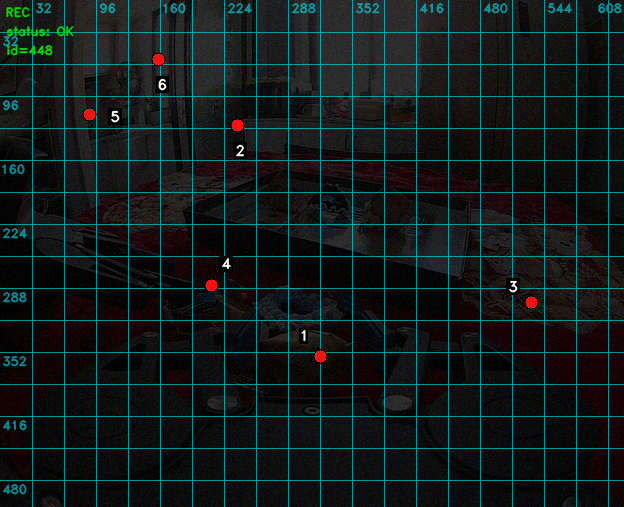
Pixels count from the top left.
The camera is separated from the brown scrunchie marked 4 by 24.7 centimeters.
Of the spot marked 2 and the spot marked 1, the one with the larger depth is the spot marked 2.
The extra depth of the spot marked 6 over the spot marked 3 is 255.5 centimeters.
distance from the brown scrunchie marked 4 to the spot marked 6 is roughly 400.1 centimeters
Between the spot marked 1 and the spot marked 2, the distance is 244.3 centimeters.
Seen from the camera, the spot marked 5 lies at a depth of 278.0 centimeters.
